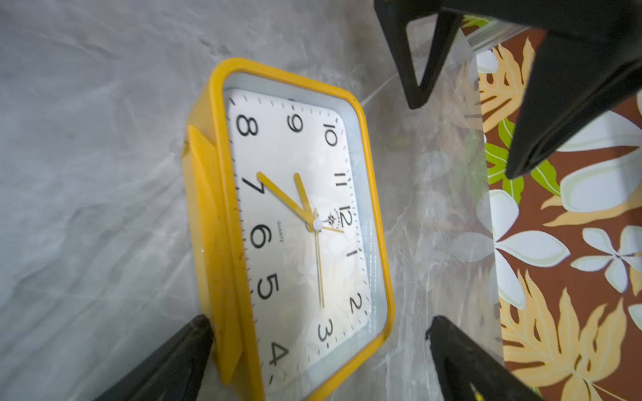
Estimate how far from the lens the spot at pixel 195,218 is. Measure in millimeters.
About 104 mm
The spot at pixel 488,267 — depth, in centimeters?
About 41.6 cm
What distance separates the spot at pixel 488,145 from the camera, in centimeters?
About 53.3 cm
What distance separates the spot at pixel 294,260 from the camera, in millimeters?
About 113 mm
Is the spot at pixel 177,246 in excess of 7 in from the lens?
Nope
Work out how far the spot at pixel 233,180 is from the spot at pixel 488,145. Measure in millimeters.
About 630 mm
